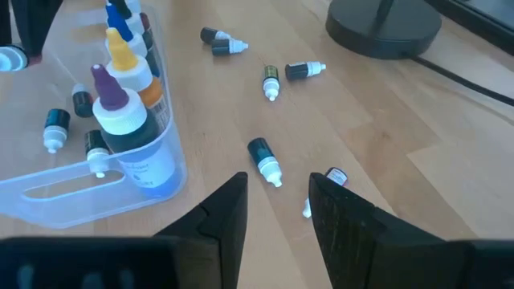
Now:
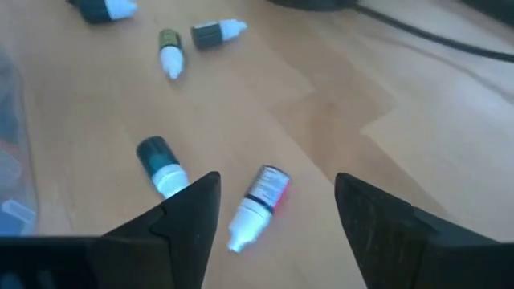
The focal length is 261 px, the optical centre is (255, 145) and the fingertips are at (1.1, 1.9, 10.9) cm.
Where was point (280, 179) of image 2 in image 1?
[342, 177]
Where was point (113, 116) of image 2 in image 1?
[231, 121]
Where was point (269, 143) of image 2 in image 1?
[335, 153]
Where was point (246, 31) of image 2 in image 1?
[325, 71]
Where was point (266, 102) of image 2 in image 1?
[335, 125]
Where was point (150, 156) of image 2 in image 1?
[257, 149]
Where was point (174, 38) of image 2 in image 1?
[275, 72]
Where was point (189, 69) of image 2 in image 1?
[282, 94]
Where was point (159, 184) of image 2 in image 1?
[261, 168]
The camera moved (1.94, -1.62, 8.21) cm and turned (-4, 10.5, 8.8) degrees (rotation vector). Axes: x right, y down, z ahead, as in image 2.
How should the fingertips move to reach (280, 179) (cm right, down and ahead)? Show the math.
In image 1: (342, 177)
Lens distortion: small
Corrected for the turn = (342, 177) rotated by (4, -10.5, -8.8) degrees = (294, 148)
Parallax in y = 148 − 179 = -31 px
Pixels from centre = 148 − 145 = 3 px
Depth = (focal length × move down − pixels from centre × move ahead) ÷ parallax = (261 × (-1.62) − 3 × 8.21) ÷ (-31) = (-422.82 − 24.63) ÷ (-31) = -447.45 ÷ (-31) = 14.4 cm
Right of the camera = (x − centre x) × depth ÷ focal length = (280 − 255) × 14.4 ÷ 261 = 1.4 cm
Down from the camera = (y − centre y) × depth ÷ focal length = (179 − 145) × 14.4 ÷ 261 = 1.9 cm
From the fingertips = (right, down, depth) − fingertips = (1.4, 1.9, 14.4) − (1.1, 1.9, 10.9) = (0.3, 0.0, 3.5) cm
If I closed now, would that point be between the fingertips? no
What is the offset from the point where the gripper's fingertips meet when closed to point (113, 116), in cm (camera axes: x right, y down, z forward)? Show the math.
In image 1: (231, 121)
Lens distortion: small
Corrected for the turn = (231, 121) rotated by (4, -10.5, -8.8) degrees = (176, 109)
Parallax in x = 176 − 113 = 63 px
Pixels from centre = 176 − 255 = -79 px
Depth = (focal length × move right − pixels from centre × move ahead) ÷ parallax = (261 × 1.94 − (-79) × 8.21) ÷ 63 = (506.34 − (-648.59)) ÷ 63 = 1154.93 ÷ 63 = 18.3 cm
Right of the camera = (x − centre x) × depth ÷ focal length = (113 − 255) × 18.3 ÷ 261 = -10.0 cm
Down from the camera = (y − centre y) × depth ÷ focal length = (116 − 145) × 18.3 ÷ 261 = -2.0 cm
From the fingertips = (right, down, depth) − fingertips = (-10.0, -2.0, 18.3) − (1.1, 1.9, 10.9) = (-11.1, -3.9, 7.4) cm
If I closed now, would that point be between the fingertips? no
